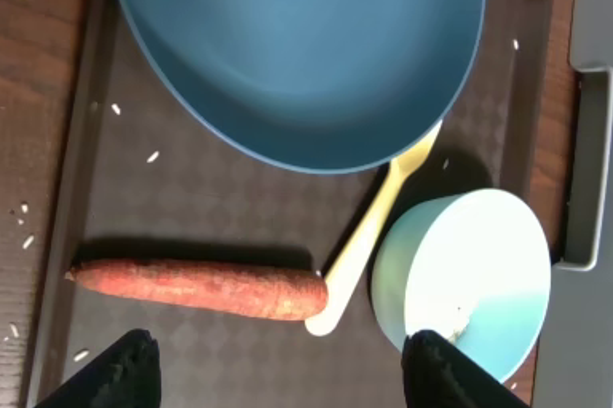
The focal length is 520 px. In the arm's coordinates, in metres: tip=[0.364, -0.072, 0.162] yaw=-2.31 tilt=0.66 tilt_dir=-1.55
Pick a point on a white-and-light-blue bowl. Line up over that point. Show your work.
White-and-light-blue bowl: at (463, 244)
Spot straight below the gripper: (100, 237)
Error right in the picture: about 0.226 m
Error up in the picture: about -0.018 m
Picture right, in the arm's axes = (cos(yaw), sin(yaw)) = (cos(-2.31), sin(-2.31)) = (-0.674, -0.739)
Picture up, in the arm's axes = (-sin(yaw), cos(yaw)) = (0.739, -0.674)
Move = error right * picture right + error up * picture up = 0.226 * (-0.674, -0.739) + (-0.018) * (0.739, -0.674) = (-0.166, -0.155) m
Goal = tip + move = (0.364, -0.072) + (-0.166, -0.155) = (0.198, -0.227) m
Length of the move = sqrt((-0.166)^2 + (-0.155)^2) = 0.227 m
Lined up before the move (within 0.02 m)? 0.227 >= 0.02, so no
